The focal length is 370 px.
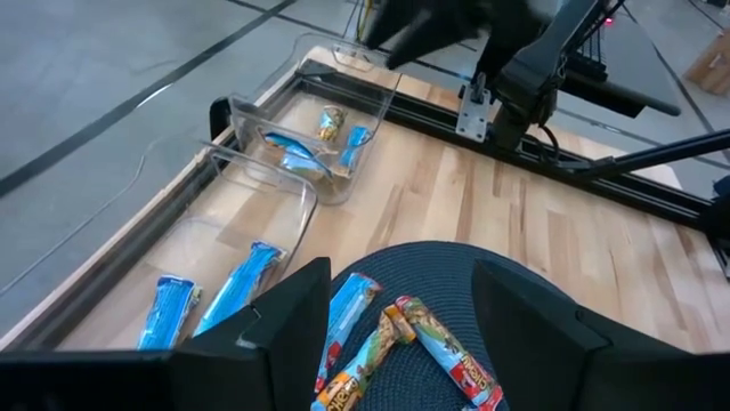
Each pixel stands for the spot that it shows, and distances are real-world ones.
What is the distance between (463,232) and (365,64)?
16.66 inches

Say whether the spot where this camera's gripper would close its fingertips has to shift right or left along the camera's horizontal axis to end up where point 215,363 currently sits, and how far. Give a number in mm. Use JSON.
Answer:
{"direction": "left", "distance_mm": 27}

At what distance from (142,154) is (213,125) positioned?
4.388 feet

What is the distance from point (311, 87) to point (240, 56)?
1981 mm

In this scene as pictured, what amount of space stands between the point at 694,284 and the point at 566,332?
0.625m

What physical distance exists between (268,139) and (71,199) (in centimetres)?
134.3

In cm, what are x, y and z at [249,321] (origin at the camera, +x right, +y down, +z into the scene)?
(-2.2, 2.0, 6.7)

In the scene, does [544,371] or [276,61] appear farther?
[276,61]

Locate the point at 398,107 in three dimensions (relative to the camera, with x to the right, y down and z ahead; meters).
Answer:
(0.054, -0.180, 0.658)

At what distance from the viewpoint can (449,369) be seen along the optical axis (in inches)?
13.65

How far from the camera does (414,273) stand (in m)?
0.428

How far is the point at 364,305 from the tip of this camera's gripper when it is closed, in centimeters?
27.2

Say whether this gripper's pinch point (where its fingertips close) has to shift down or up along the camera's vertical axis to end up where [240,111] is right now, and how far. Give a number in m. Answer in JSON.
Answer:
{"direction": "up", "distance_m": 0.157}

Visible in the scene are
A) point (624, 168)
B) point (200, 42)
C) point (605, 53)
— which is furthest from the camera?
point (200, 42)

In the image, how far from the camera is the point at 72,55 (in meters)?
2.002

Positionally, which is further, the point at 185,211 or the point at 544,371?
the point at 185,211

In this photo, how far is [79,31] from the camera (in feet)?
7.087

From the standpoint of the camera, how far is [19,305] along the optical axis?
313mm

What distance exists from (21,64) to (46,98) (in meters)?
0.338

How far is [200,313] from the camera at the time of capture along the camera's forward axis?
34.8 centimetres

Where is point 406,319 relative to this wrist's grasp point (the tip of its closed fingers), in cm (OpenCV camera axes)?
(2.8, 9.1, 26.1)

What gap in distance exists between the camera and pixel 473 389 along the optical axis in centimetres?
33.4

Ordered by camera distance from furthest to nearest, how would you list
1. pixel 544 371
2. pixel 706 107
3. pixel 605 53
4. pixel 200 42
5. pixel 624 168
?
pixel 706 107 → pixel 200 42 → pixel 605 53 → pixel 624 168 → pixel 544 371

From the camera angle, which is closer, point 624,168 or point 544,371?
point 544,371

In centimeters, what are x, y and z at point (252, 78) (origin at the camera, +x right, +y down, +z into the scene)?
(-68.9, -77.7, 219.1)

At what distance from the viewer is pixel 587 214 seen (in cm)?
57.4

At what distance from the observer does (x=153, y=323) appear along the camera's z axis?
0.313 meters
